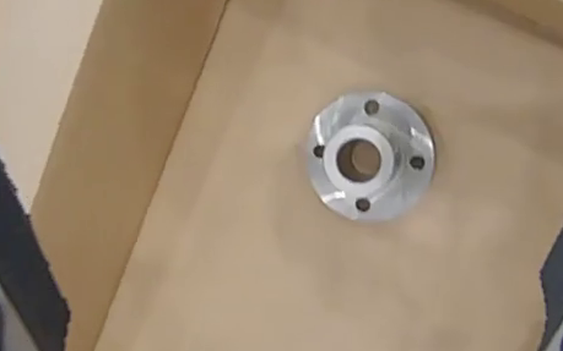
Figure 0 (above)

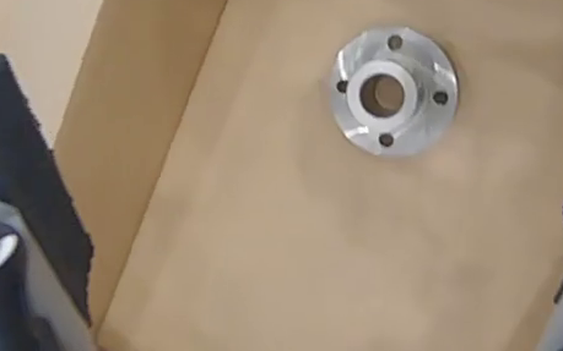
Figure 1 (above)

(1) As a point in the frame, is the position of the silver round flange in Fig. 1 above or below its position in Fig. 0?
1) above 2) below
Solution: 1)
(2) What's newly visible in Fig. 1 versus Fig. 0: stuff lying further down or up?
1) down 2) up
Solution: 1)
